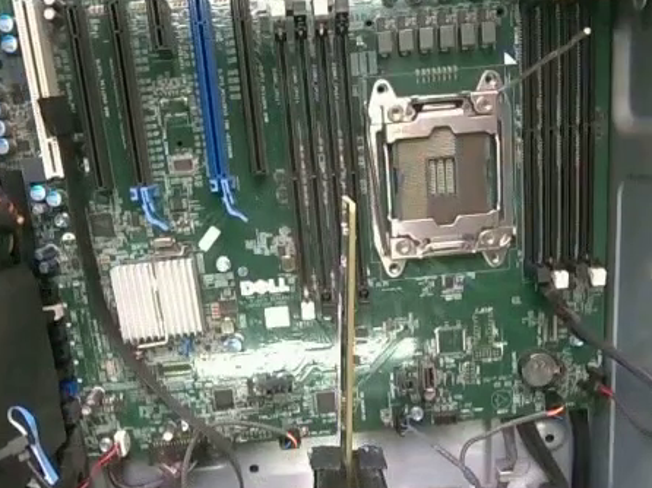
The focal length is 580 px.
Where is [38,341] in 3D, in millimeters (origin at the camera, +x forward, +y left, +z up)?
(281, 144, -49)

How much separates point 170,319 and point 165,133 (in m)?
0.099

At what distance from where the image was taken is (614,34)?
0.308 metres

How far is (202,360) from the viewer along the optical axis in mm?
321

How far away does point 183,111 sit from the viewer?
0.301 metres

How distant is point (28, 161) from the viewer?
11.68 inches

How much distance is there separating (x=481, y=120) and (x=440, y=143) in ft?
0.077

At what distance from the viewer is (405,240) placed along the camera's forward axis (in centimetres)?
31.1

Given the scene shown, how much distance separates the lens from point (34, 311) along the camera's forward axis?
0.280 metres

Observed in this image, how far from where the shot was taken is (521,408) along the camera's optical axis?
338 millimetres

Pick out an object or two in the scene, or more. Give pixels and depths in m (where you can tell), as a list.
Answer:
- empty processor socket (442, 177): 0.311 m
- ram (350, 323)

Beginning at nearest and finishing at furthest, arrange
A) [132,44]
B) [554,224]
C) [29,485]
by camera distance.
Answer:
[29,485] → [132,44] → [554,224]

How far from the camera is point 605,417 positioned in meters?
0.339

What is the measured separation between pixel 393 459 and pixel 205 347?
0.136 metres

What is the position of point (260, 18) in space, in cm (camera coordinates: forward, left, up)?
(29.5, 3.3, 11.3)

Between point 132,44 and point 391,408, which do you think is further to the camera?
point 391,408

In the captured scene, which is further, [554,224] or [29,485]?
[554,224]

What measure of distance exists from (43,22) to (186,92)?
75 mm
